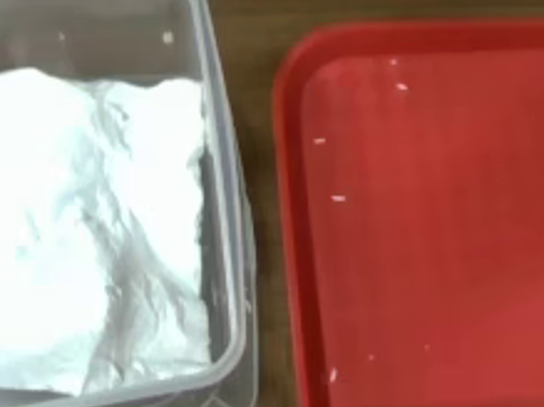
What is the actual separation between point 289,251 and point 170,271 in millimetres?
57

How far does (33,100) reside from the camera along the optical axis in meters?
0.384

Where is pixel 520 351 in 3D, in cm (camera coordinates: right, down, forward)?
(12.7, 7.7, 40.3)

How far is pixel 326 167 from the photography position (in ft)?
1.436

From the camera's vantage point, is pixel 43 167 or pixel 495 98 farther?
pixel 495 98

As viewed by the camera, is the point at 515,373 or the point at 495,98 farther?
the point at 495,98

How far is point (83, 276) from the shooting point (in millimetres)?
365

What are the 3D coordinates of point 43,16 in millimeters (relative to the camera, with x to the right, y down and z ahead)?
(-97, -83, 386)

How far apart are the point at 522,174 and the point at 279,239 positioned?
0.455 feet

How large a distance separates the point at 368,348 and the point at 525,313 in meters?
0.085

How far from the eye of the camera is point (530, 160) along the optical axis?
0.439m

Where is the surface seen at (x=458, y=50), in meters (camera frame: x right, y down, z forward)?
(0.108, -0.090, 0.460)

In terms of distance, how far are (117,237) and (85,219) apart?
16mm

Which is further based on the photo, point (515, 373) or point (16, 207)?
point (515, 373)

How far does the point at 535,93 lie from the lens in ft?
1.485

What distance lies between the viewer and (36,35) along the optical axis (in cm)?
39.9

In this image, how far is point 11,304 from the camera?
357 millimetres

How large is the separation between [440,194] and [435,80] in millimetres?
70

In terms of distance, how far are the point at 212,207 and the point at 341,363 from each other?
101 mm

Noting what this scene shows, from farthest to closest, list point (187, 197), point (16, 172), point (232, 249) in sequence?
point (187, 197) > point (16, 172) > point (232, 249)

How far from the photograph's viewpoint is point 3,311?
14.03 inches

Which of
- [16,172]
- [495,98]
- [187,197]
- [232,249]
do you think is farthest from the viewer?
[495,98]

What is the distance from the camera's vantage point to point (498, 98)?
0.452m
